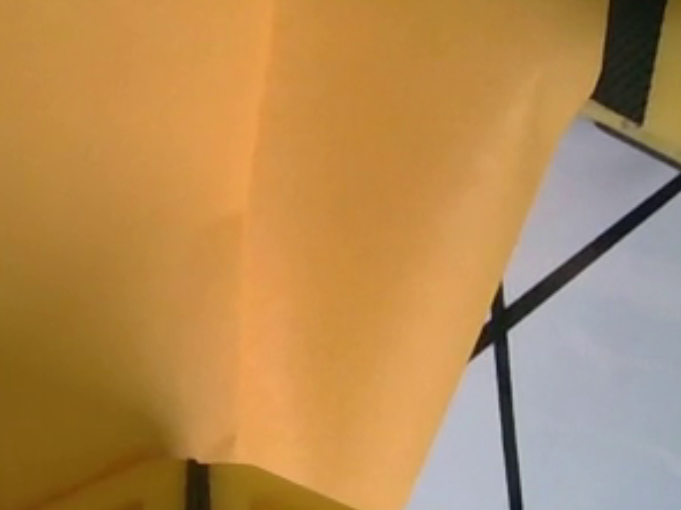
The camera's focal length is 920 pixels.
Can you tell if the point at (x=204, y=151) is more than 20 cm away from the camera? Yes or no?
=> No
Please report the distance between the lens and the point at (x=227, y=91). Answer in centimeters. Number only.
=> 8.8
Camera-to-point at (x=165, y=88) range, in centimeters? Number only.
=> 8.2
